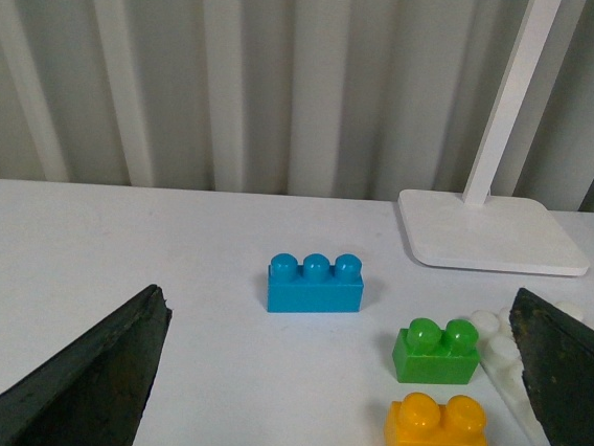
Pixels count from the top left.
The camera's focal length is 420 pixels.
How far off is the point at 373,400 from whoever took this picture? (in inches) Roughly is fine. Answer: It's about 14 in away.
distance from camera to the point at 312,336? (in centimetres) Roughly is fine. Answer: I'd estimate 42 cm.
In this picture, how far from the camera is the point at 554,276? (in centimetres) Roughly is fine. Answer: 53 cm or so.
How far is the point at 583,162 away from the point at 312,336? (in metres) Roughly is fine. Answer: I get 0.51 m.
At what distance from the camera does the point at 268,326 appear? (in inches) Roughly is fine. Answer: Somewhere near 17 in.
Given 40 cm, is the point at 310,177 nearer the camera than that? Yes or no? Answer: No.
